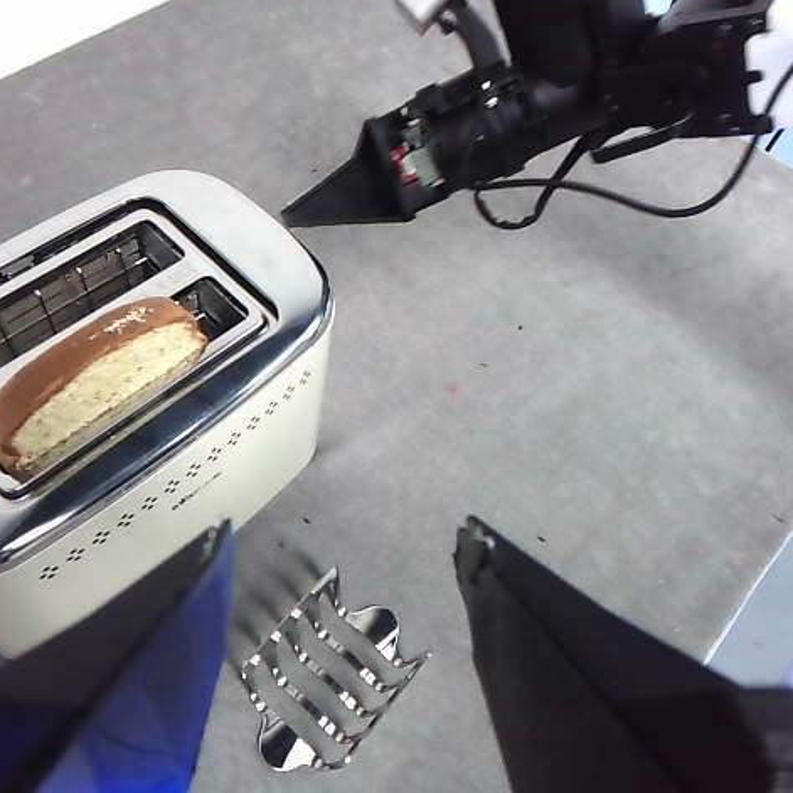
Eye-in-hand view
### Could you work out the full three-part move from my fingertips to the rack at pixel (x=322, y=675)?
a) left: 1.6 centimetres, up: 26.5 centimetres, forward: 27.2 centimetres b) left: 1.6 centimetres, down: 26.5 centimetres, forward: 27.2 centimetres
b)

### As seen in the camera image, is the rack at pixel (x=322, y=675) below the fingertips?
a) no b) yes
b)

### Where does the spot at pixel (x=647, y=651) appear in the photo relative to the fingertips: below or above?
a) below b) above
a)

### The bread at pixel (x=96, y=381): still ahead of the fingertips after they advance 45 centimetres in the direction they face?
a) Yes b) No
b)

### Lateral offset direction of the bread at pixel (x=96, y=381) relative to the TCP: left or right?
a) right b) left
b)

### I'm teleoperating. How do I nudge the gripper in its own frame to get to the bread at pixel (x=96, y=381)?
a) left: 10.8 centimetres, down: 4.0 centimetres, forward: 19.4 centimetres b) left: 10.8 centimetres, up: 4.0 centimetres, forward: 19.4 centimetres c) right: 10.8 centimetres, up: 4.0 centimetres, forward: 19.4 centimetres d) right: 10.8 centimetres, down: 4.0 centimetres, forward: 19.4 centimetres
a)

